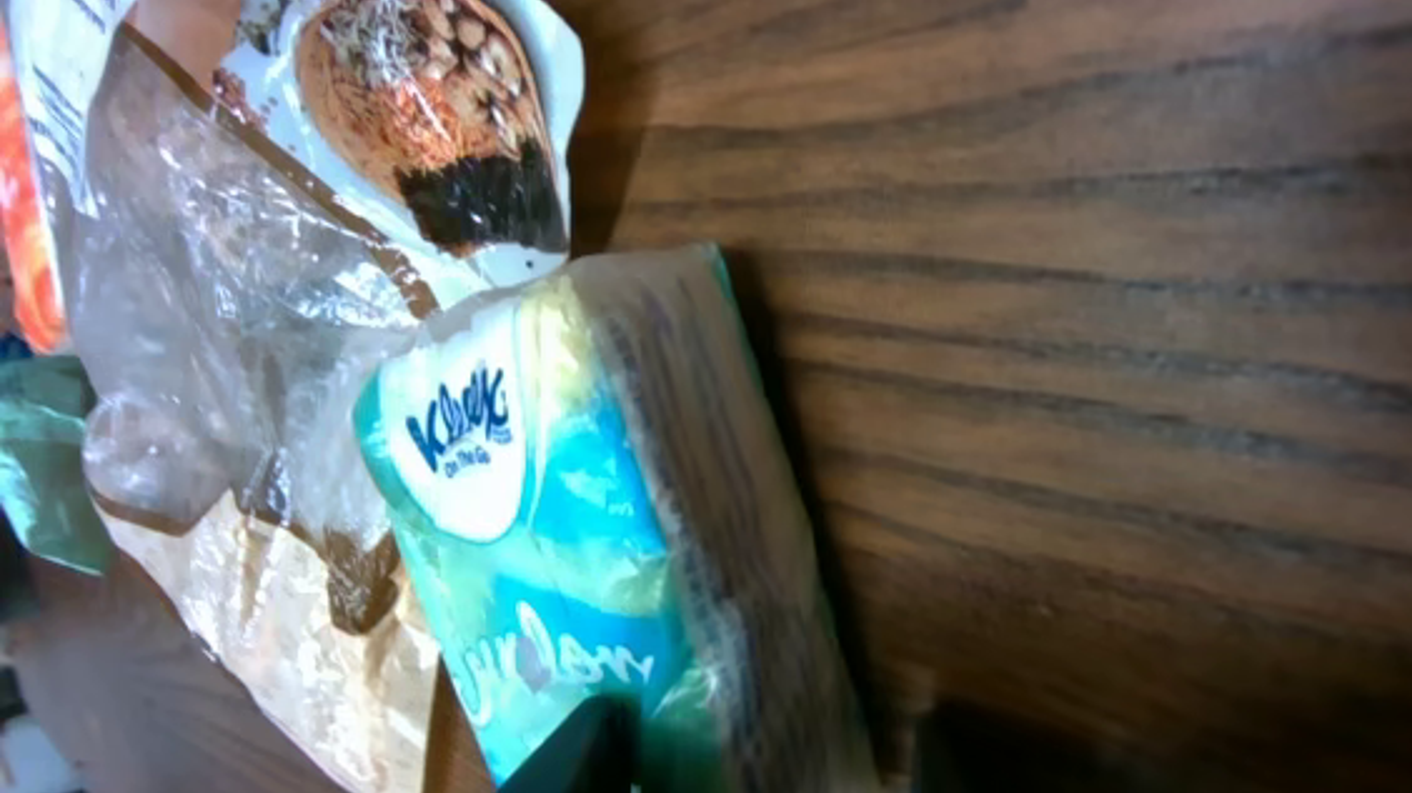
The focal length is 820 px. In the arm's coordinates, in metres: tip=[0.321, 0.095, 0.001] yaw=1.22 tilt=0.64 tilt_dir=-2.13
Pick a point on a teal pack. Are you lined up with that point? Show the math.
Teal pack: at (577, 456)
Spot straight below the gripper: (792, 742)
Gap right in the picture ~ -0.014 m
Gap up in the picture ~ 0.038 m
Picture right, in the arm's axes = (cos(yaw), sin(yaw)) = (cos(1.22), sin(1.22)) = (0.344, 0.939)
Picture up, in the arm's axes = (-sin(yaw), cos(yaw)) = (-0.939, 0.344)
Move = gap right * picture right + gap up * picture up = -0.014 * (0.344, 0.939) + 0.038 * (-0.939, 0.344) = (-0.040, 0.000) m
New position = tip + move = (0.321, 0.095) + (-0.040, 0.000) = (0.281, 0.095) m
Distance to move = sqrt((-0.040)**2 + 0.000**2) = 0.040 m
Lined up (within 0.02 m)? 0.040 >= 0.02, so no
